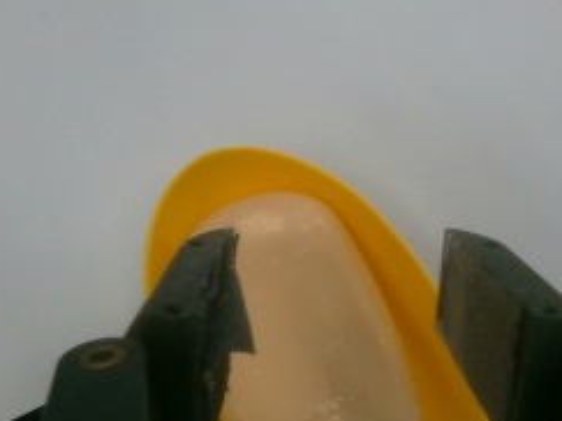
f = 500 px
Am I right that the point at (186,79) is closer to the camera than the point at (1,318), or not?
no
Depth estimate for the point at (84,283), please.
7.5 inches
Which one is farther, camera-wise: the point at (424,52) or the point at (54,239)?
the point at (424,52)
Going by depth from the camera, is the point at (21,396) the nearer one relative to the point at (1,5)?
yes
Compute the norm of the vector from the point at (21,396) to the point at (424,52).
8.4 inches
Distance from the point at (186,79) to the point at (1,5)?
4.0 inches
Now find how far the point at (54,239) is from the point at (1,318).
1.3 inches
